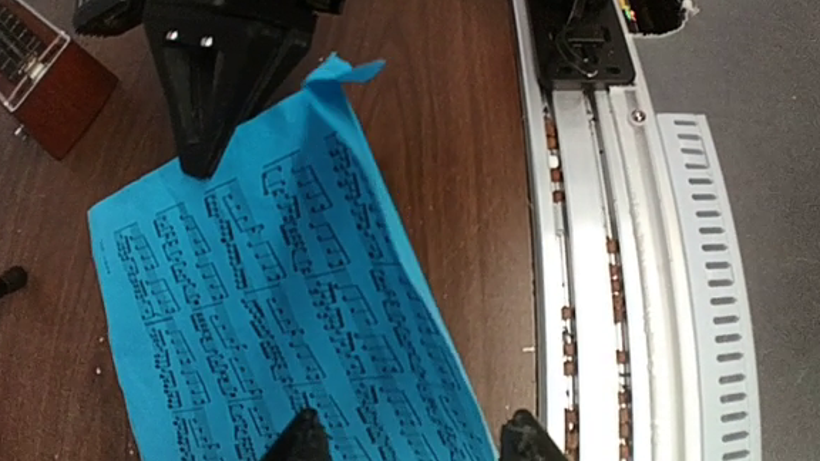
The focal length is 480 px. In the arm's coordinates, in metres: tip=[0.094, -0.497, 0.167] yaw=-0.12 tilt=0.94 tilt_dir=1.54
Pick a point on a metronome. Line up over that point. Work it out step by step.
Metronome: at (37, 71)
Where the gripper would land: (446, 432)
Offset right in the picture: about -0.313 m
Offset up in the picture: about 0.223 m
Picture right, in the arm's axes = (cos(yaw), sin(yaw)) = (cos(-0.12), sin(-0.12)) = (0.993, -0.120)
Picture up, in the arm's axes = (-sin(yaw), cos(yaw)) = (0.120, 0.993)
Move = offset right * picture right + offset up * picture up = -0.313 * (0.993, -0.120) + 0.223 * (0.120, 0.993) = (-0.284, 0.259) m
Goal = tip + move = (0.094, -0.497) + (-0.284, 0.259) = (-0.190, -0.238) m
Length of the move = sqrt((-0.284)^2 + 0.259^2) = 0.384 m
Lined up to begin with (within 0.02 m)? 0.384 >= 0.02, so no
